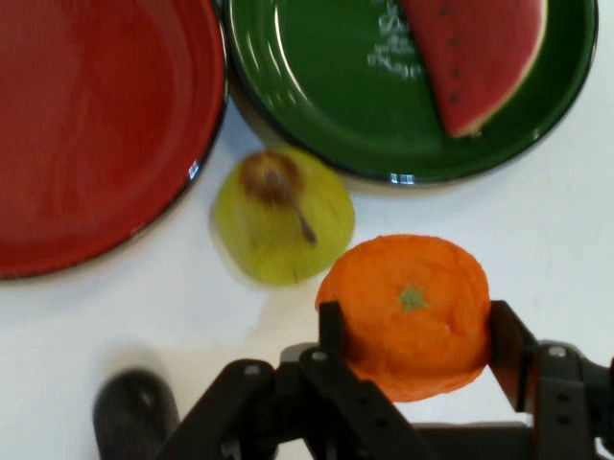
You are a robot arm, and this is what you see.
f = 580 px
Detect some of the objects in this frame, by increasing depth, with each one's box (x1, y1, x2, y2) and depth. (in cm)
green pear: [214, 148, 355, 285], 27.5 cm
watermelon slice: [400, 0, 548, 137], 34.4 cm
red plate: [0, 0, 226, 278], 35.8 cm
green plate: [224, 0, 598, 185], 36.8 cm

